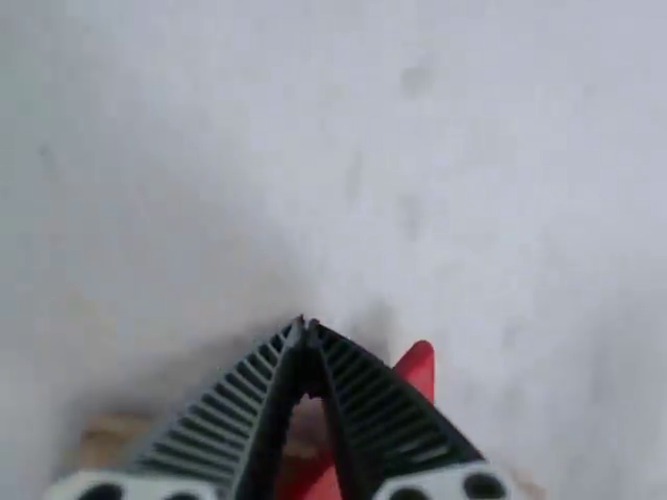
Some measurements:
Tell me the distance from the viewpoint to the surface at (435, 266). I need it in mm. Maybe 123mm.
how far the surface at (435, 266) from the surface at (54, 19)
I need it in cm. About 10cm, straight-line.
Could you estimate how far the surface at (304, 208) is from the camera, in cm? The surface at (304, 208) sits about 11cm away.
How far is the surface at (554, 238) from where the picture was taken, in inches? It's 5in away.
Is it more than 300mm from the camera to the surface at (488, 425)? no
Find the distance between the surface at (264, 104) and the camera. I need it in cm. Its depth is about 11cm.
